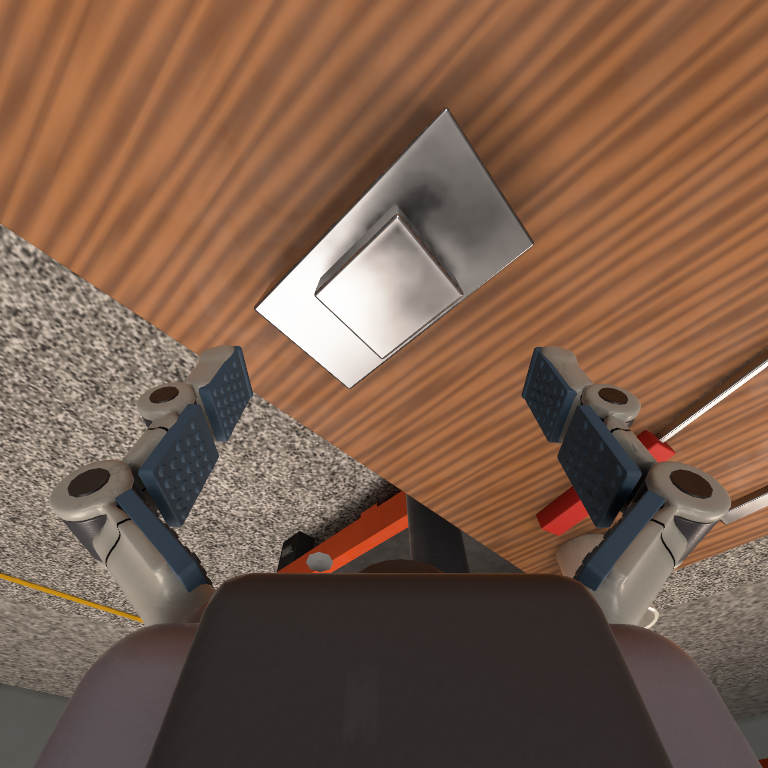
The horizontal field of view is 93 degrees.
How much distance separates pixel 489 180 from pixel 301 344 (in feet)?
0.472

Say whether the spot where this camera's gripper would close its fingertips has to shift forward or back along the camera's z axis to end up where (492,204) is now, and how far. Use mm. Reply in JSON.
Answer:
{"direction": "forward", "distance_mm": 54}

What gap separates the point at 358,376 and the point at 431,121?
0.150 m

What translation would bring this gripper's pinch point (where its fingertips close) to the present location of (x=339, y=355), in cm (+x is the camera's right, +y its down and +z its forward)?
(-3.1, -1.4, 10.5)

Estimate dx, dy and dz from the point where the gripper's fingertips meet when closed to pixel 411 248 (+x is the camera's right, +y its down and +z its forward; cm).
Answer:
(1.2, -6.1, 3.9)

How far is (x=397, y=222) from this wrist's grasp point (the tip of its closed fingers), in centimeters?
7.8

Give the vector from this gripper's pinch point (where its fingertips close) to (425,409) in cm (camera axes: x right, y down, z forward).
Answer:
(3.6, 2.8, 19.0)

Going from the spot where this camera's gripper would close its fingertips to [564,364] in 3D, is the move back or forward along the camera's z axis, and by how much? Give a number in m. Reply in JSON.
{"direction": "back", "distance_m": 0.019}

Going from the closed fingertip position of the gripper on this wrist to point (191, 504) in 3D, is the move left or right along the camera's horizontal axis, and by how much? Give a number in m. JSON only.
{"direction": "left", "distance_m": 0.055}

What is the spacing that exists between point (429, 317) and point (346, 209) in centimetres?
7.3

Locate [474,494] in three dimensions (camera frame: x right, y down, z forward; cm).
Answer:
(9.9, 12.1, 39.8)

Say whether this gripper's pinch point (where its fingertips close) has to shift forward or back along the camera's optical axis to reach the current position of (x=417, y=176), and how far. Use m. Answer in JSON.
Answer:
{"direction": "forward", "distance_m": 0.046}

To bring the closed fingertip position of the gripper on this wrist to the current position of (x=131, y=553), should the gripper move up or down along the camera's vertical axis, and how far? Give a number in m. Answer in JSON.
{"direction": "down", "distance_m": 0.039}

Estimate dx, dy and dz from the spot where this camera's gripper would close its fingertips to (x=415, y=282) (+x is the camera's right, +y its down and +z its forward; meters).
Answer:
(0.015, -0.047, 0.049)

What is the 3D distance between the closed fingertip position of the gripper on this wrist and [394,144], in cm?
15.6

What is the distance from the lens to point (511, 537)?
1.461ft

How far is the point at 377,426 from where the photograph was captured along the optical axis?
1.117 feet

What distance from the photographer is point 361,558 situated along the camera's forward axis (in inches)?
58.93

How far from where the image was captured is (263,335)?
285mm

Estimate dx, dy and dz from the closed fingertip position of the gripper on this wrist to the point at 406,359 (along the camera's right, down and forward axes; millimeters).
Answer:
(17, -15, 160)
